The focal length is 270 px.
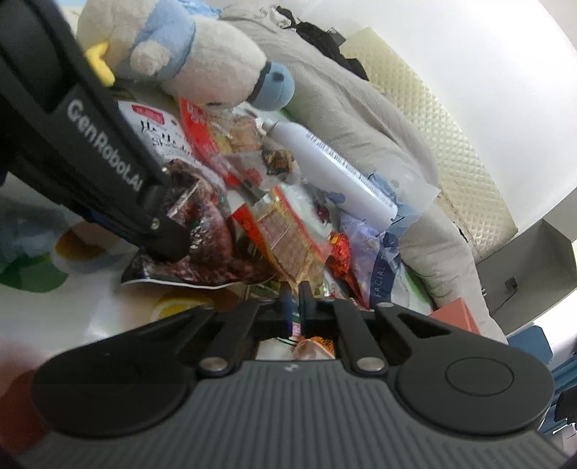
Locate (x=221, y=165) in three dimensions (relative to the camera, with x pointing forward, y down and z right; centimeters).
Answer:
(26.0, -5.8, -7.1)

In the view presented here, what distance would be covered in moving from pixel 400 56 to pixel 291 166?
181.6 centimetres

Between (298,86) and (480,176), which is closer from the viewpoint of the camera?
(298,86)

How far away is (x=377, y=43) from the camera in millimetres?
1472

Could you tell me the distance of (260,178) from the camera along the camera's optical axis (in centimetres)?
27.0

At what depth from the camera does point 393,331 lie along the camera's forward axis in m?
0.07

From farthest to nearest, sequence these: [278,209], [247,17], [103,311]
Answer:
1. [247,17]
2. [278,209]
3. [103,311]

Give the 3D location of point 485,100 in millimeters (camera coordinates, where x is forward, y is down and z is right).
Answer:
(1350, -854, 1338)

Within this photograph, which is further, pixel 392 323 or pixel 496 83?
pixel 496 83

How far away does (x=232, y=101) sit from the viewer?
26.8 cm

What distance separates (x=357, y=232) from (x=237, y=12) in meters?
0.85

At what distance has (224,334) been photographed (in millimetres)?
69

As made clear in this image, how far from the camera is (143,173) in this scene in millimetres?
87

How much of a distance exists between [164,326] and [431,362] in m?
0.08

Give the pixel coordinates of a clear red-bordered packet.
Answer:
[288, 235]

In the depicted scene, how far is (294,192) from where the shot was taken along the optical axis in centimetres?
36.0

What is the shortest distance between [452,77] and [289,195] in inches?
71.60

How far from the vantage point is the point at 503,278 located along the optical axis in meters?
1.53
